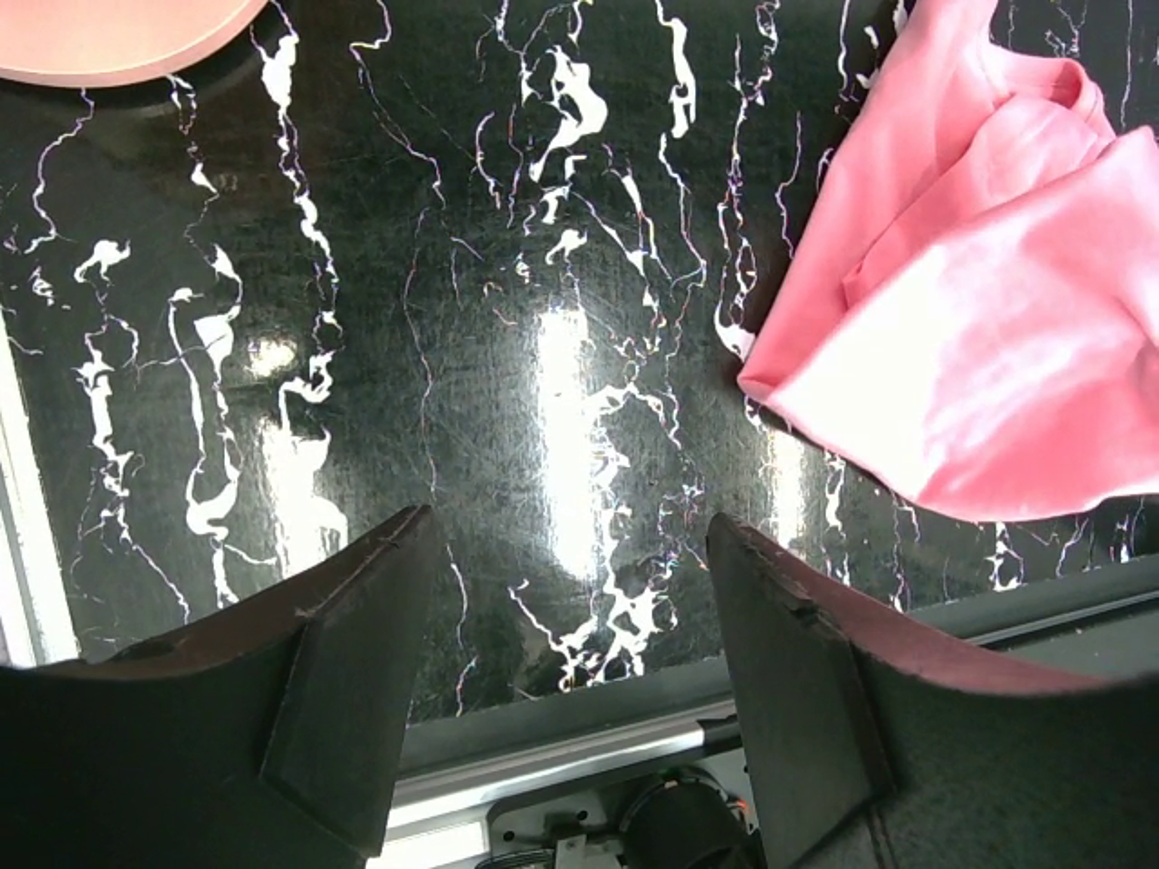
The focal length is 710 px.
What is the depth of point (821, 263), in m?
0.361
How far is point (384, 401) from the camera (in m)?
0.316
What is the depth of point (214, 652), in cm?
7.4
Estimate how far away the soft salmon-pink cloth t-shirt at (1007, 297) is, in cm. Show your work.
True size ≈ 24.6 cm
Endpoints: (919, 501), (1097, 89)
Size in pixels = √((1097 − 919)² + (501 − 89)²) = 449 px
Depth = focal length × true size / size in pixels = 710 × 24.6 / 449 = 38.9 cm
